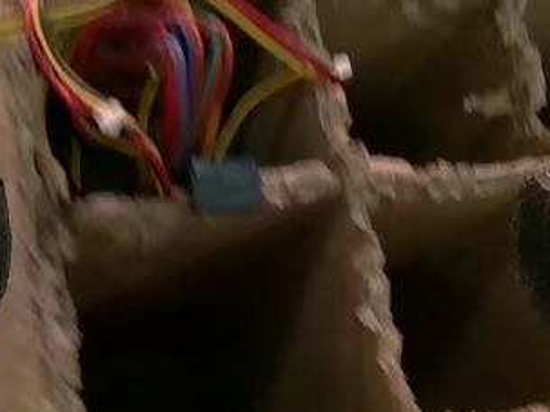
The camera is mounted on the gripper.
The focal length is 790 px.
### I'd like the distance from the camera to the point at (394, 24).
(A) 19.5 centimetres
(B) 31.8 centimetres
B

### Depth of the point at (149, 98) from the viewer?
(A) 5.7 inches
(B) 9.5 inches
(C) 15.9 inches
B

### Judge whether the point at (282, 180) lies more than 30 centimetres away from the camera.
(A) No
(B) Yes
A

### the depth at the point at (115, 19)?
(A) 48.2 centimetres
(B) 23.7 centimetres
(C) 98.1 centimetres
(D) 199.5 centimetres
B

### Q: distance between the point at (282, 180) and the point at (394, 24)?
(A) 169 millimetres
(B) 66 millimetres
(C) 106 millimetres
C

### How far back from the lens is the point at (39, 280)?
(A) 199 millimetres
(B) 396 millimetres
A

